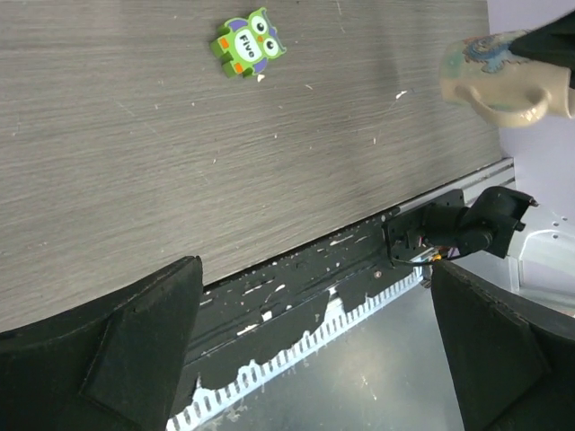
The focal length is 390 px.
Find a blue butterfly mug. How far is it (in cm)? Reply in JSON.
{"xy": [514, 89], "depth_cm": 38.6}
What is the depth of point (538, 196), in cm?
77.7
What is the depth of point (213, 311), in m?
0.39
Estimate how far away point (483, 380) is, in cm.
10.1
